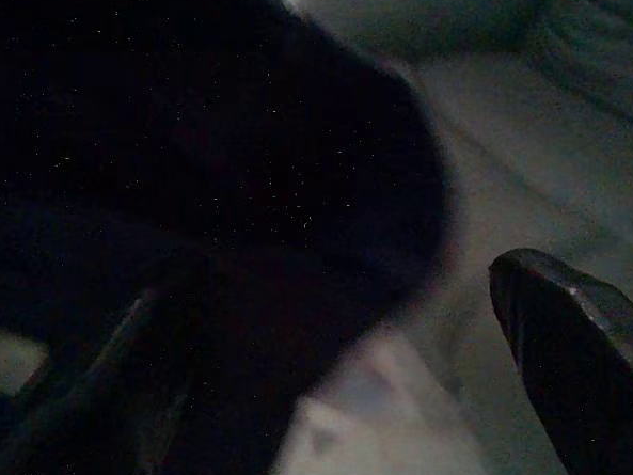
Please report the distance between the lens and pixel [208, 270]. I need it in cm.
It's about 9.2 centimeters away.

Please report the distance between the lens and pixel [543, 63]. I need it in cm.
It's about 80.8 centimeters away.

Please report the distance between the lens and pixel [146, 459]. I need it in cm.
It's about 6.8 centimeters away.

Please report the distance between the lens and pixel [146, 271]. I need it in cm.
It's about 8.1 centimeters away.

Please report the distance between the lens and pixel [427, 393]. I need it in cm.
It's about 79.6 centimeters away.

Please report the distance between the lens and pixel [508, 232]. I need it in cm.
It's about 50.3 centimeters away.

